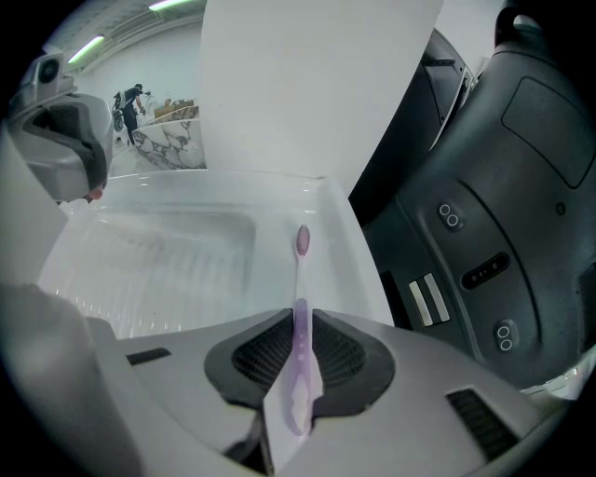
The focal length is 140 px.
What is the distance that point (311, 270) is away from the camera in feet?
0.435

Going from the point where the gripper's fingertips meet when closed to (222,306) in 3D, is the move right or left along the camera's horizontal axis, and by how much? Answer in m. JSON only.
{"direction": "left", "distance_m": 0.077}

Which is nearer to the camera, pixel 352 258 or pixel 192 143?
pixel 352 258

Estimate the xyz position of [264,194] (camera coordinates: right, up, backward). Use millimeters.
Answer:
(-45, 59, -178)

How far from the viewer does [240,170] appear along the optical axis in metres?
0.180

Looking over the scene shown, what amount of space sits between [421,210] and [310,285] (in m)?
0.291

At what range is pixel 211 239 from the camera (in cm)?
16.3

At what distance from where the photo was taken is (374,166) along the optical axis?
0.453m

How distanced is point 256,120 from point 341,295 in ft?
0.688

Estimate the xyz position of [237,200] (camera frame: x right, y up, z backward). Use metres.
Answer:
(-0.080, 0.049, -0.170)

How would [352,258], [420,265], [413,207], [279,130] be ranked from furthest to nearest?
[413,207] > [420,265] > [279,130] > [352,258]

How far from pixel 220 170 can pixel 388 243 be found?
15.38 inches

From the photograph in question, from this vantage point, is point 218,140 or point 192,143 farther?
point 192,143

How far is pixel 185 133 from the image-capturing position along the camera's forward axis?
314 mm

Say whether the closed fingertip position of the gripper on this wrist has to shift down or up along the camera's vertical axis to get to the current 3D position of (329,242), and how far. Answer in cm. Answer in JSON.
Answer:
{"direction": "up", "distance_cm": 4.9}

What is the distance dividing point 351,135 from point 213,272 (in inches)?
9.67

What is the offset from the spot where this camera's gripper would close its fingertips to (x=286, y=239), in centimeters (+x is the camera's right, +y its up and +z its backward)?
(-0.7, 5.2, -4.7)

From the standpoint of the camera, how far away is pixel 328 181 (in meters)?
0.199

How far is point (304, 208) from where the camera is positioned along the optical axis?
0.583 feet

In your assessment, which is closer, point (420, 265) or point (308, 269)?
point (308, 269)

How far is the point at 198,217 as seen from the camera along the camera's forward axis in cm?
15.9

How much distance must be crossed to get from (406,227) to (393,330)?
300mm

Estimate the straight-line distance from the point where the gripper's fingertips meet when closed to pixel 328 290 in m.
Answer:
0.038

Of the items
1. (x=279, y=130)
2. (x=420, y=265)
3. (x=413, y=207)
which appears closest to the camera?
(x=279, y=130)

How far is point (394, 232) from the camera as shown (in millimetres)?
310

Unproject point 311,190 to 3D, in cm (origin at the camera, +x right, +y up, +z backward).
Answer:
(1.7, 6.9, -19.3)

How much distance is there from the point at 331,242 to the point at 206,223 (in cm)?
15.6
